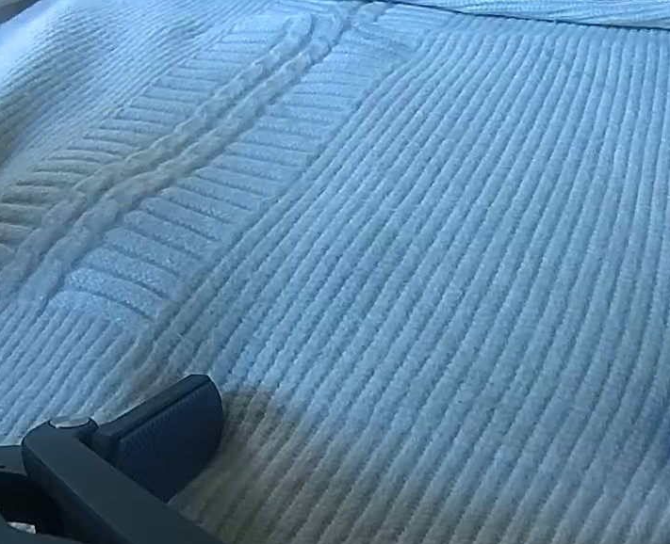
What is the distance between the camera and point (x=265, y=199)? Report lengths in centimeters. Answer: ~20.0 cm.
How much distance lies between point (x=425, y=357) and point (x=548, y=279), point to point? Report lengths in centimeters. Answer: ~4.0 cm.
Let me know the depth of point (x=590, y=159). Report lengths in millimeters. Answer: ~203 mm.
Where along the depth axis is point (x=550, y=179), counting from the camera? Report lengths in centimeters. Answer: ~19.7 cm.
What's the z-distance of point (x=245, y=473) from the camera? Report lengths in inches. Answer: ~5.3 in.
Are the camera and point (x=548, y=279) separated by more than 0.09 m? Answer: Yes.
